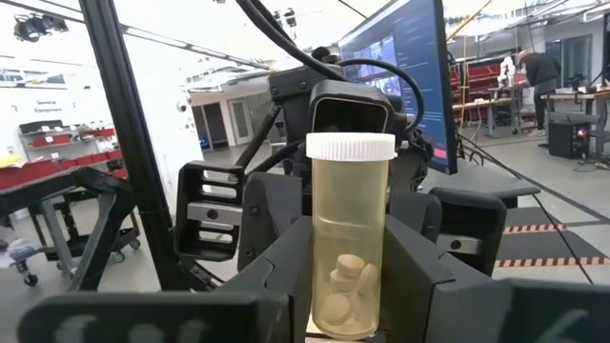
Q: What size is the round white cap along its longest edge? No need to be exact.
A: Approx. 25 millimeters.
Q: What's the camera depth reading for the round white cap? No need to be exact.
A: Approx. 84 millimeters.
